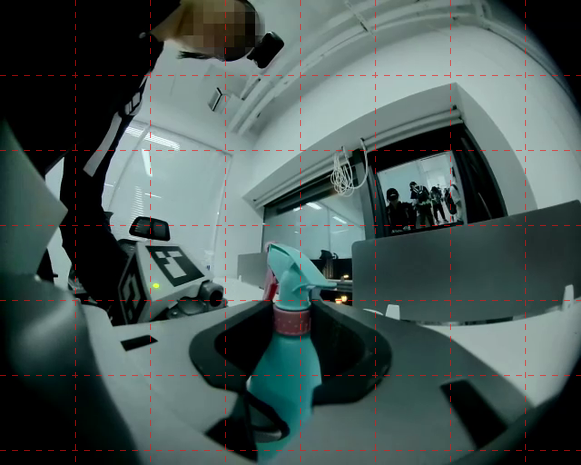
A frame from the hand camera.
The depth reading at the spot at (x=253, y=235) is 173 cm.
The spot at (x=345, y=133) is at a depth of 75 cm.
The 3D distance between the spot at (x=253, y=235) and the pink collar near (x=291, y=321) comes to 172 cm.
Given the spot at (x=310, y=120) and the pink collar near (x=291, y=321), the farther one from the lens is the spot at (x=310, y=120).
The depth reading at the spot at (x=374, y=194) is 77 cm.
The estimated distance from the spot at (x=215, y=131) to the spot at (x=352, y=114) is 176 cm.
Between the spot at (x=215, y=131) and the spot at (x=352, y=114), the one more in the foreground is the spot at (x=352, y=114).
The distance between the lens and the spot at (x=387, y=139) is 66 cm.
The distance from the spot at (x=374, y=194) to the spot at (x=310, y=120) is 82 cm.
